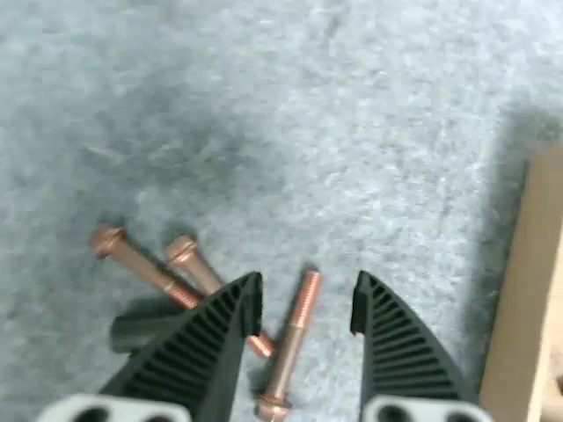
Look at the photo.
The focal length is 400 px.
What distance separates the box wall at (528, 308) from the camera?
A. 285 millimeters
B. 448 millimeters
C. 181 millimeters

C. 181 millimeters

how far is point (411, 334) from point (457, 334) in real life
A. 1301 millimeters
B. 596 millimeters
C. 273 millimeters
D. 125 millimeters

D. 125 millimeters

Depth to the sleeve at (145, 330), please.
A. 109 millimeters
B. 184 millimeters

B. 184 millimeters

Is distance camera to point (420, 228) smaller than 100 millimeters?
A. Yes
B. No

B. No

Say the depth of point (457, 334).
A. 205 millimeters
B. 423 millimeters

A. 205 millimeters

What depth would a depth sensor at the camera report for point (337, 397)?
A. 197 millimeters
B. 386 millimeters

A. 197 millimeters

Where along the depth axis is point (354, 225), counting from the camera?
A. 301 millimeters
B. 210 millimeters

B. 210 millimeters

